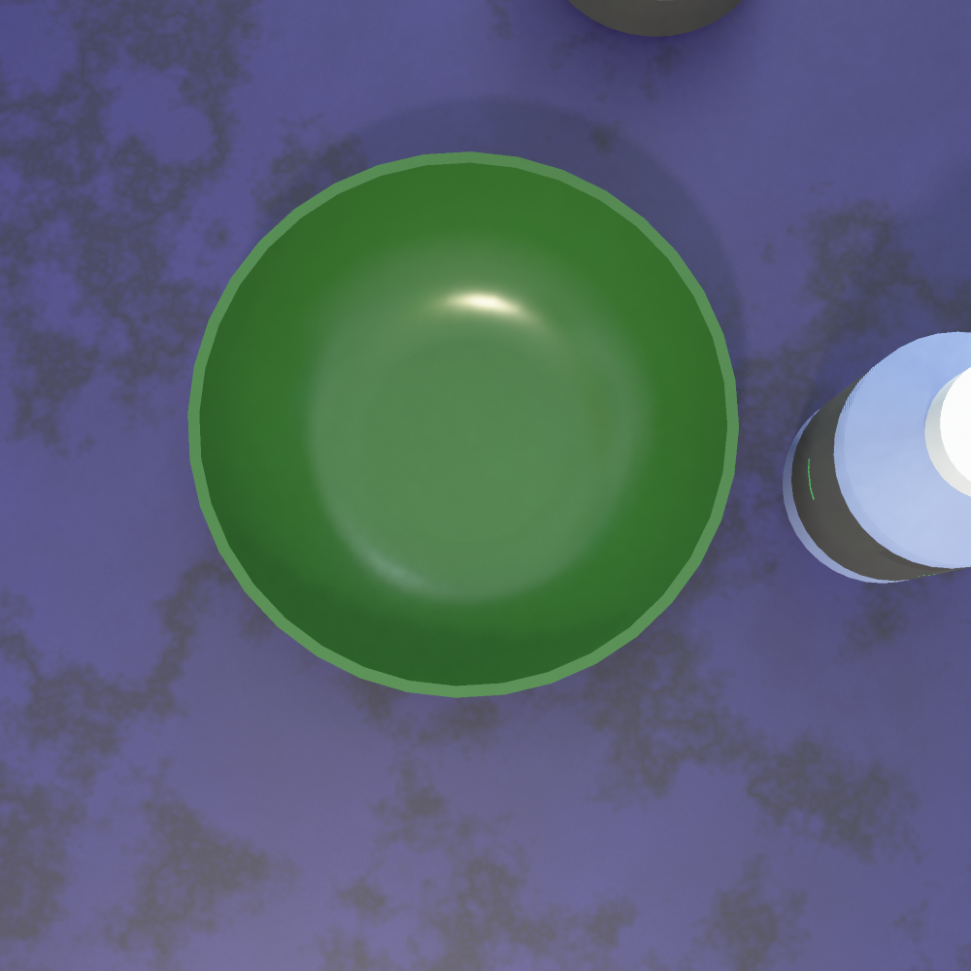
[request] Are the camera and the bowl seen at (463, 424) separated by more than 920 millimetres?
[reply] No.
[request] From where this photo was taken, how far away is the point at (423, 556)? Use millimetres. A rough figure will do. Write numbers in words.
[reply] Four hundred eighty-three millimetres.
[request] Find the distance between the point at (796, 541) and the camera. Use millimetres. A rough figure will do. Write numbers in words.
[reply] Four hundred eighty-seven millimetres.
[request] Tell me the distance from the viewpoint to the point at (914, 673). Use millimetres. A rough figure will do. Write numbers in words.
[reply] Four hundred eighty-three millimetres.
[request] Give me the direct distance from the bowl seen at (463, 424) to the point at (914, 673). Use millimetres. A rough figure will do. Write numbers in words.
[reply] One hundred forty-six millimetres.
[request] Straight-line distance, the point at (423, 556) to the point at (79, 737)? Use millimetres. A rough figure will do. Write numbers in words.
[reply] One hundred ten millimetres.
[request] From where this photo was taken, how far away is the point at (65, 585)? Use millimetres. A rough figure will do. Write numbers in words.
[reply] Four hundred eighty-six millimetres.
